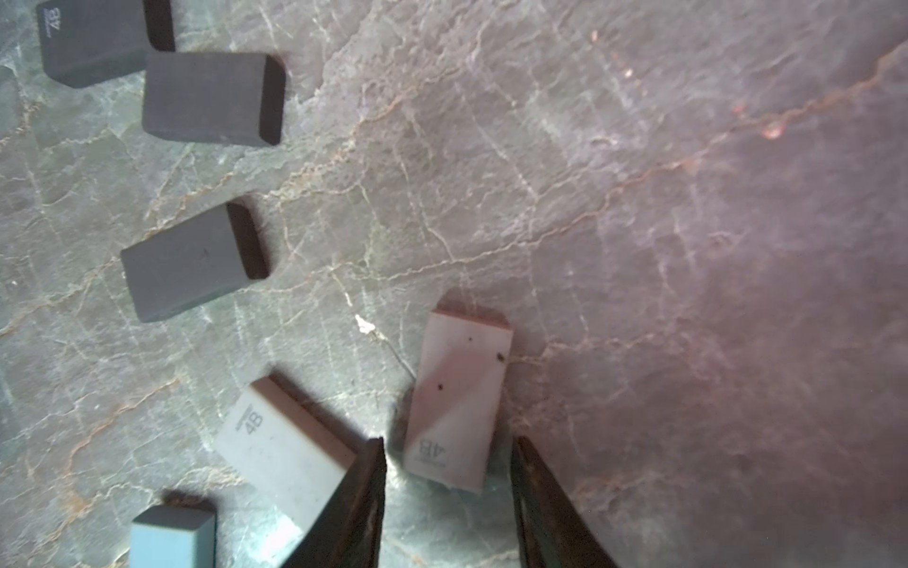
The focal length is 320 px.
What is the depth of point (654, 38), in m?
0.091
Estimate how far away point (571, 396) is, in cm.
9.6
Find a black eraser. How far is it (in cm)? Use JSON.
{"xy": [200, 259], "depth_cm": 10.3}
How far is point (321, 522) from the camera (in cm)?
6.5
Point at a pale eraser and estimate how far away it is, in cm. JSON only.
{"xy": [465, 344], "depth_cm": 9.2}
